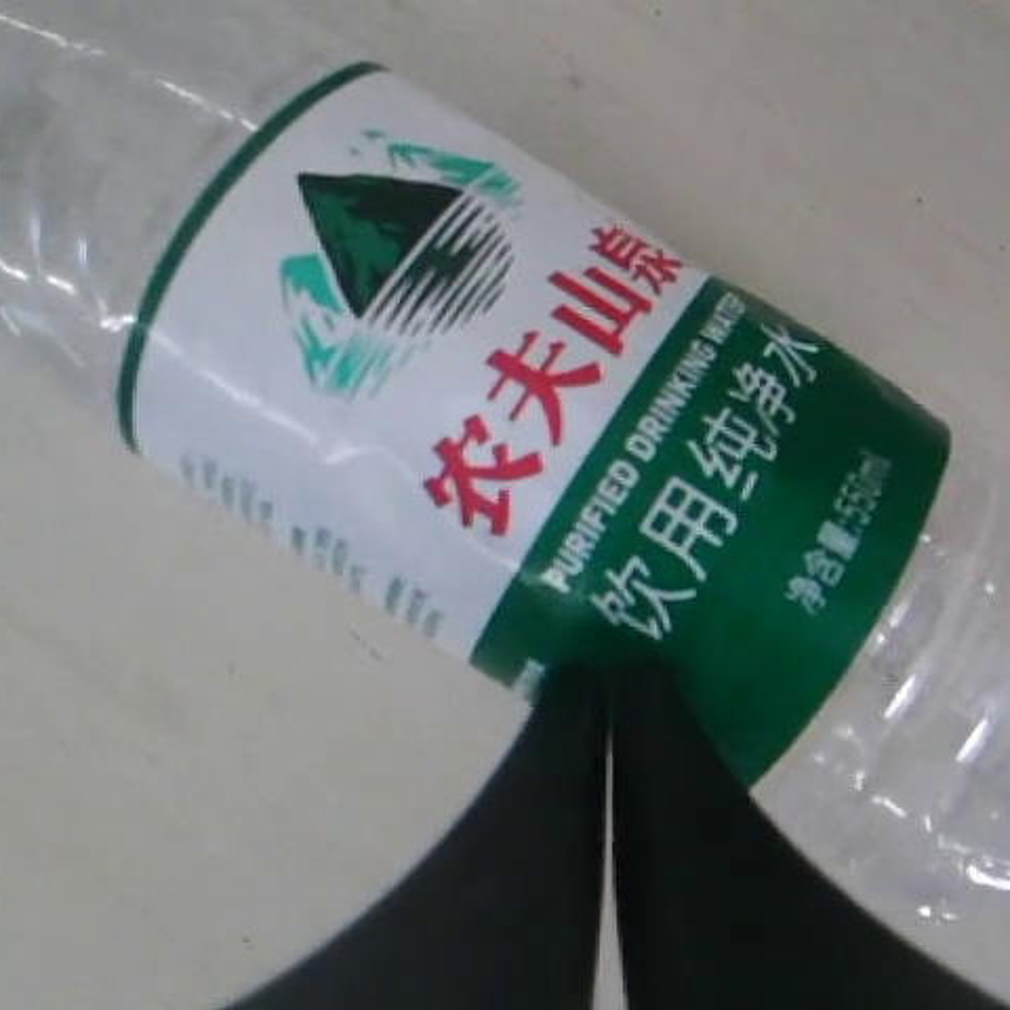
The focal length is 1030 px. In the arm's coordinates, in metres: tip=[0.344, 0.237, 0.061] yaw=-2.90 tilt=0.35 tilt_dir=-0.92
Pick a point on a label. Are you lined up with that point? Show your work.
Label: at (318, 341)
Going straight down, the gripper lands at: (665, 638)
Offset right in the image: about -0.038 m
Offset up in the image: about 0.045 m
Image right, in the arm's axes = (cos(yaw), sin(yaw)) = (cos(-2.90), sin(-2.90)) = (-0.971, -0.239)
Image up, in the arm's axes = (-sin(yaw), cos(yaw)) = (0.239, -0.971)
Move = offset right * image right + offset up * image up = -0.038 * (-0.971, -0.239) + 0.045 * (0.239, -0.971) = (0.048, -0.035) m
Target = tip + move = (0.344, 0.237) + (0.048, -0.035) = (0.392, 0.202) m
Length of the move = sqrt(0.048^2 + (-0.035)^2) = 0.059 m
Lined up (within 0.02 m)? 0.059 >= 0.02, so no
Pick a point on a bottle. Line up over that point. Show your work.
Bottle: at (644, 524)
Going straight down, the gripper lands at: (665, 638)
Offset right in the image: about 0.002 m
Offset up in the image: about 0.025 m
Image right, in the arm's axes = (cos(yaw), sin(yaw)) = (cos(-2.90), sin(-2.90)) = (-0.971, -0.239)
Image up, in the arm's axes = (-sin(yaw), cos(yaw)) = (0.239, -0.971)
Move = offset right * image right + offset up * image up = 0.002 * (-0.971, -0.239) + 0.025 * (0.239, -0.971) = (0.004, -0.025) m
Target = tip + move = (0.344, 0.237) + (0.004, -0.025) = (0.348, 0.212) m
Length of the move = sqrt(0.004^2 + (-0.025)^2) = 0.025 m
Lined up to begin with (within 0.02 m)? 0.025 >= 0.02, so no
